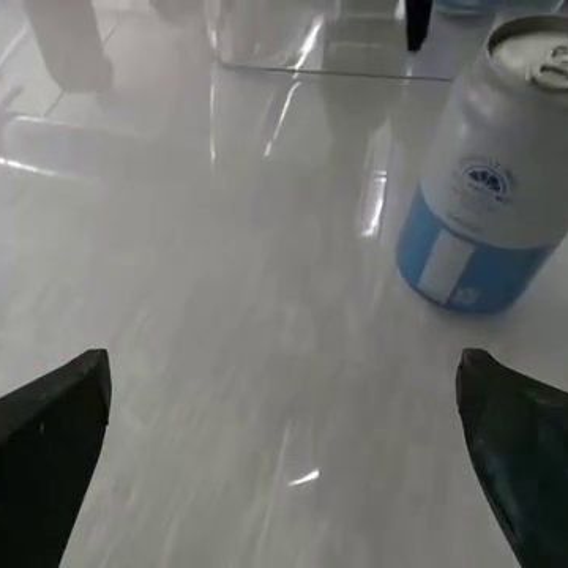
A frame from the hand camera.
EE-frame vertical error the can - up by 1.4 inches
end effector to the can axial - 3.4 inches
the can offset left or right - right by 3.5 inches
